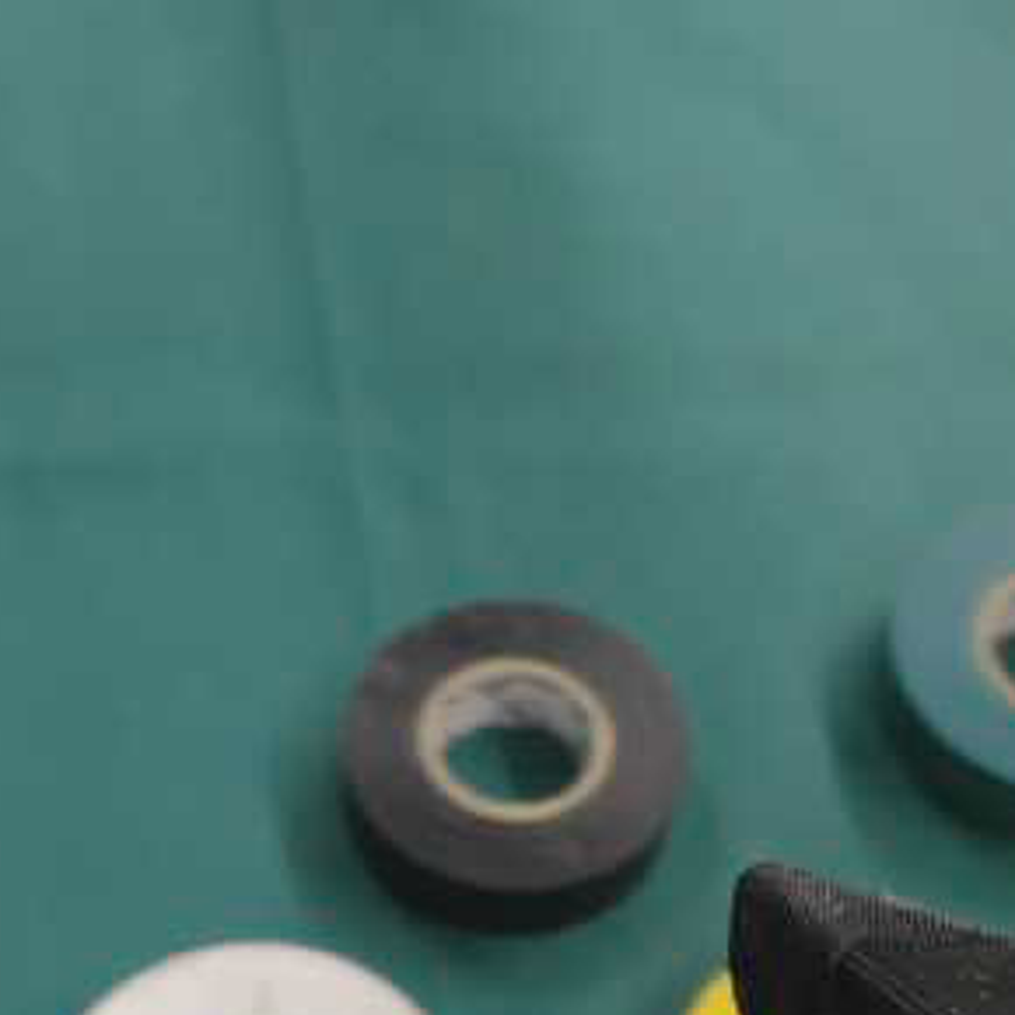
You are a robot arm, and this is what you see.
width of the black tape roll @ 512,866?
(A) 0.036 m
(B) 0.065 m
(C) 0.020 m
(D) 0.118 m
(B) 0.065 m
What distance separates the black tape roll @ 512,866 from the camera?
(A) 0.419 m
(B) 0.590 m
(A) 0.419 m
